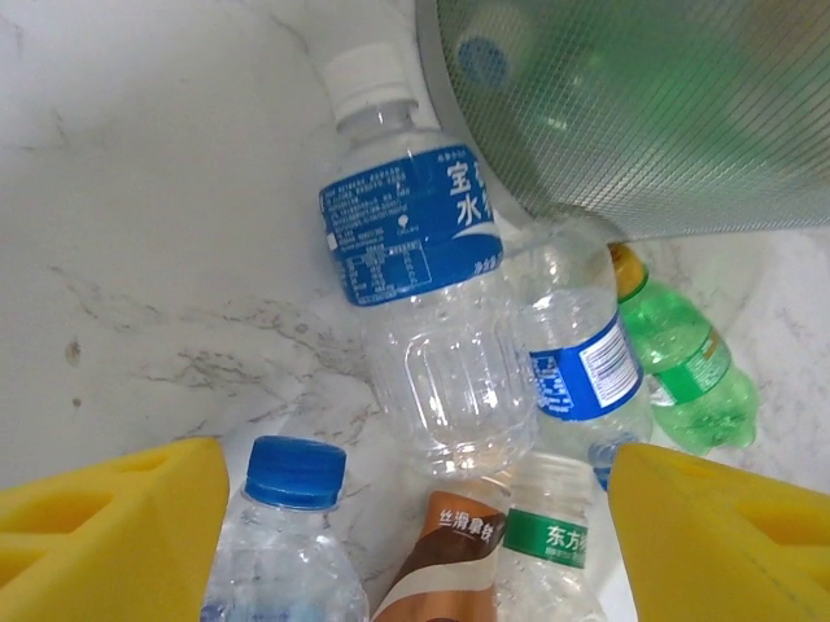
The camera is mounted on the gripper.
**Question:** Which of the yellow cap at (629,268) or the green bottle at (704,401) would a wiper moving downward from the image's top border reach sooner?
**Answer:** the yellow cap

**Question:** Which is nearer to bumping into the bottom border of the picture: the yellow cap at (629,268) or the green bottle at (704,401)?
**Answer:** the green bottle

